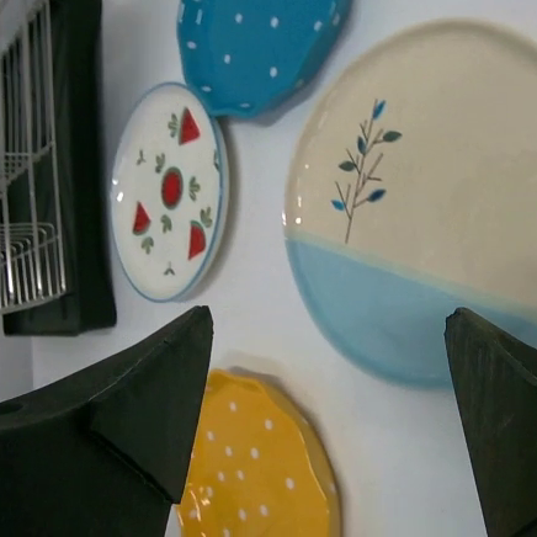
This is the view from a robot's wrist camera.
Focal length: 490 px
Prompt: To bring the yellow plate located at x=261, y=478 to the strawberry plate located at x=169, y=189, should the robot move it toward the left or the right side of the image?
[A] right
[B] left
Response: B

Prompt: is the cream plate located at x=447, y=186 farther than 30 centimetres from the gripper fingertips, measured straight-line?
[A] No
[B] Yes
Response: A

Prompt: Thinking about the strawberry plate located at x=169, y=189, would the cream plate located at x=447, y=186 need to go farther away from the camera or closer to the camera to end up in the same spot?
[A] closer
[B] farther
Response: B

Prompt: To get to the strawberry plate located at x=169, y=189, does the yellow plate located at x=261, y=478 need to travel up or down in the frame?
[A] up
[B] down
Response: A

